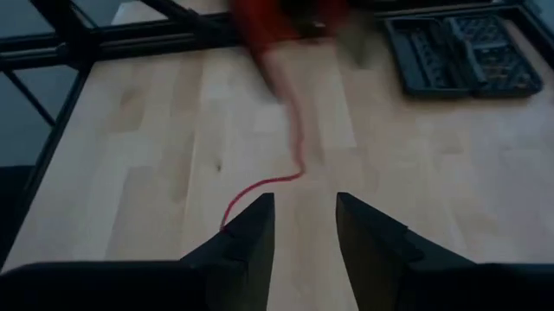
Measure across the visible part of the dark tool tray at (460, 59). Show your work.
True size ~ 17.4 cm
Opposite edges: (396, 60), (522, 55)
Apparent size = sqrt((522 - 396)**2 + (60 - 55)**2) = 126 px
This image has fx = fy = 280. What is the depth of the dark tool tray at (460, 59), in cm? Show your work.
Depth = focal length * true size / apparent size = 280 * 17.4 / 126 = 38.7 cm
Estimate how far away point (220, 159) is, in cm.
36.4
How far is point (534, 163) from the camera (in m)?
0.328
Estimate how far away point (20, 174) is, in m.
0.376
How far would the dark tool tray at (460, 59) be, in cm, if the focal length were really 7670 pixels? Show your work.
Depth = focal length * true size / apparent size = 7670 * 17.4 / 126 = 1059.2 cm
